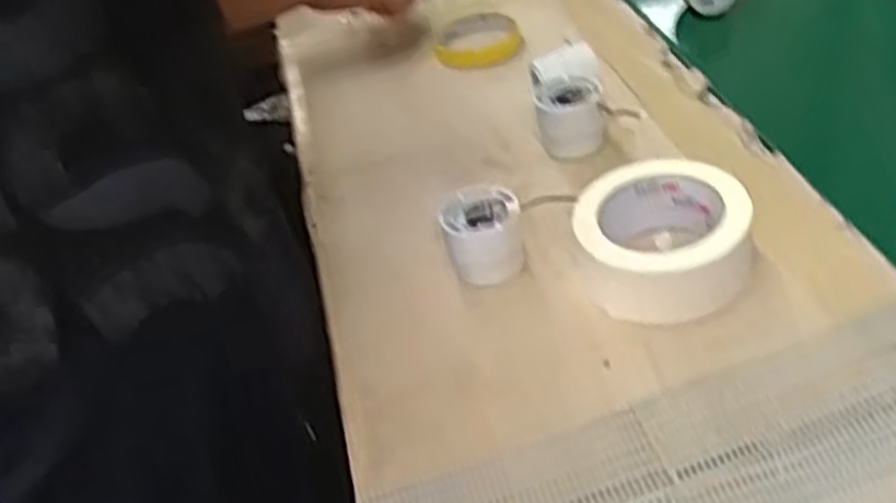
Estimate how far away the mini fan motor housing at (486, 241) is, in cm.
58.8
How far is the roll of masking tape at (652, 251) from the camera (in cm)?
56.1
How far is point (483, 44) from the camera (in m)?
0.847
